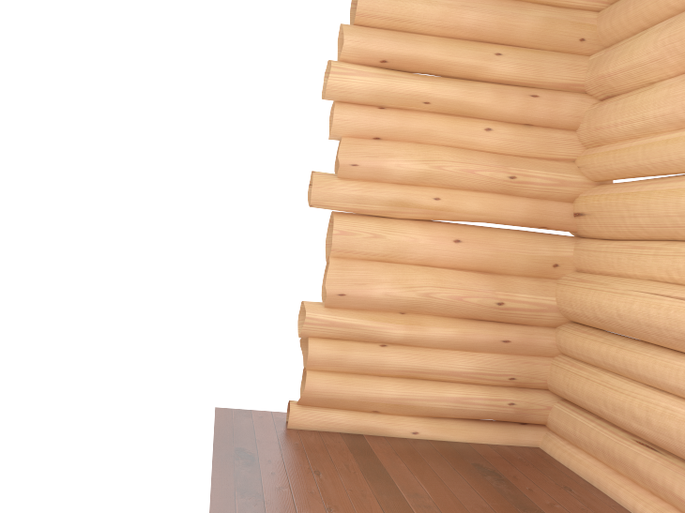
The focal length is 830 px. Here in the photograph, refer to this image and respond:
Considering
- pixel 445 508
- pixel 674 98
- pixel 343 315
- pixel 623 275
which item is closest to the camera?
pixel 445 508

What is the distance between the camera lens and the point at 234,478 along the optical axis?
5790 millimetres

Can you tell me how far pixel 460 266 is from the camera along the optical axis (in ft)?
25.1

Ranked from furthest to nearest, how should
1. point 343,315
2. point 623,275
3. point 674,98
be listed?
point 343,315
point 623,275
point 674,98

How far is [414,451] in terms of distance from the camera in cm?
708

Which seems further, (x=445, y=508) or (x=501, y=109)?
(x=501, y=109)

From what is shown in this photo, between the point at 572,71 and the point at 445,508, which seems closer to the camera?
the point at 445,508

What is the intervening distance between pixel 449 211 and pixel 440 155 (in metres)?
0.52

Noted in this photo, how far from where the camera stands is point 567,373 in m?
7.37

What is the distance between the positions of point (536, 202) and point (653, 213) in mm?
1558

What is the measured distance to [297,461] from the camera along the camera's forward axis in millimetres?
6387

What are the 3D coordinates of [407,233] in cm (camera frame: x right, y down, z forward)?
(59, -20, 752)

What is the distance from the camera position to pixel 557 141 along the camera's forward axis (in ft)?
25.1

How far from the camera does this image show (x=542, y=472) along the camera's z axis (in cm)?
684

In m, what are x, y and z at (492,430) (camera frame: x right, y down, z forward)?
(1.37, 1.59, 7.71)

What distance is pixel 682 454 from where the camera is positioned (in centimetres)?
555

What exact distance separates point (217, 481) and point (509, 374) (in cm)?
314

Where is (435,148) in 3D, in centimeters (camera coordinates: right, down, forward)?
(84, -97, 749)

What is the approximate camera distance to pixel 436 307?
7517 millimetres

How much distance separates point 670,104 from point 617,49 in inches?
46.3

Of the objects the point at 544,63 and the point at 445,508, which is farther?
the point at 544,63

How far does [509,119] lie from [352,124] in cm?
143

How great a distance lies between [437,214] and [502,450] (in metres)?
2.18
